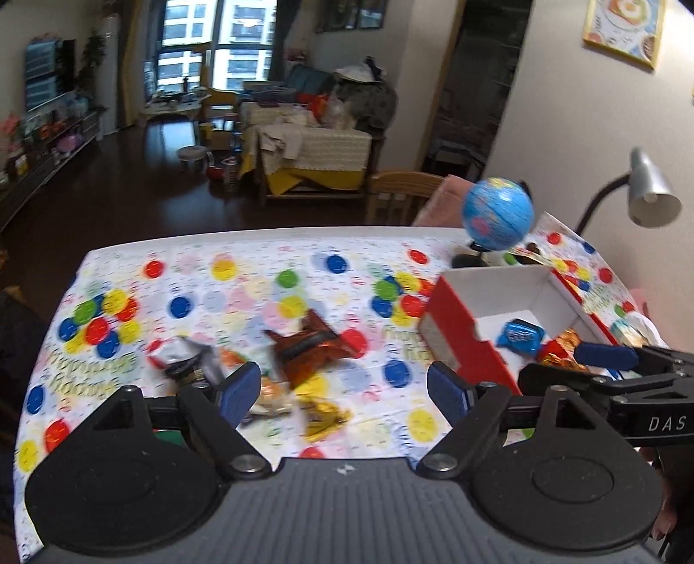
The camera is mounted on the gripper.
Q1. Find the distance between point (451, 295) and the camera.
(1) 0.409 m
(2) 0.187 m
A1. (1) 0.409 m

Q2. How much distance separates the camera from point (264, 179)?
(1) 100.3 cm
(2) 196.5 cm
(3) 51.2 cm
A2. (2) 196.5 cm

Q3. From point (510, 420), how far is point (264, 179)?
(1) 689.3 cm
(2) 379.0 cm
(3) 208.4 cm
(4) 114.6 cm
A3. (3) 208.4 cm

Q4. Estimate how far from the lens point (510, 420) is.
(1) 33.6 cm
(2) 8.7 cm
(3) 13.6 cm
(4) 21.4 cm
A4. (2) 8.7 cm

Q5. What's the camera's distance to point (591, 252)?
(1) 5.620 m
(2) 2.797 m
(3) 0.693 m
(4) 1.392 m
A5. (3) 0.693 m

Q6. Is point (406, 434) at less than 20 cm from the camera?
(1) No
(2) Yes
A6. (1) No

